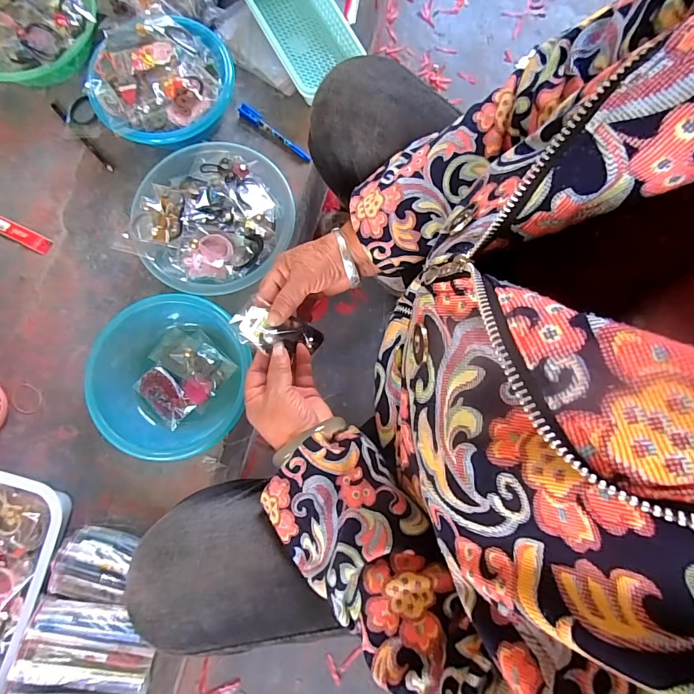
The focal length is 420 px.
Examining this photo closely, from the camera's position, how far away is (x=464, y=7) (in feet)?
3.193

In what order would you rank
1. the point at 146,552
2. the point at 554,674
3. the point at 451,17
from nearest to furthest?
the point at 554,674 → the point at 146,552 → the point at 451,17

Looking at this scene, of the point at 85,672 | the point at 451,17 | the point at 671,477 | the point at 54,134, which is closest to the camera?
the point at 671,477

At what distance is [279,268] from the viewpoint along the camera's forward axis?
1.385 feet

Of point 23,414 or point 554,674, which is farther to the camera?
point 23,414

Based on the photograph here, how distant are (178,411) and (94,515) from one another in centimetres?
19.7

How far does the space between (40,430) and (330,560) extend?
21.92 inches

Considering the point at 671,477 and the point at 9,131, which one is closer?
the point at 671,477

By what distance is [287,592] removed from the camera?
1.181 ft

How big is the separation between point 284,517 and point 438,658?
0.152 meters

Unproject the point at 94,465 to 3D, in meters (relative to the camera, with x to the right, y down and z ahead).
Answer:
(-0.383, 0.177, 0.646)

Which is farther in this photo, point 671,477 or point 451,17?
point 451,17

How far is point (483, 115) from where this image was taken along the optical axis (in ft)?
1.135

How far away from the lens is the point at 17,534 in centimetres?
55.9

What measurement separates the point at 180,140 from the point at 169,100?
0.208ft

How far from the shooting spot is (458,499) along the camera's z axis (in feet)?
0.702

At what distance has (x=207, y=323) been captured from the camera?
2.115 ft

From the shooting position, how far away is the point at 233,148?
64.4 centimetres

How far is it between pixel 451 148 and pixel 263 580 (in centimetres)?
40.1

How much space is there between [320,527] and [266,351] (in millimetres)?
173

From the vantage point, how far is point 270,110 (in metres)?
0.727

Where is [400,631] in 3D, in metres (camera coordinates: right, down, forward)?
(0.035, 0.188, 0.291)

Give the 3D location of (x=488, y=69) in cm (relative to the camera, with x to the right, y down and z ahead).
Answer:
(33.2, -65.4, 94.5)
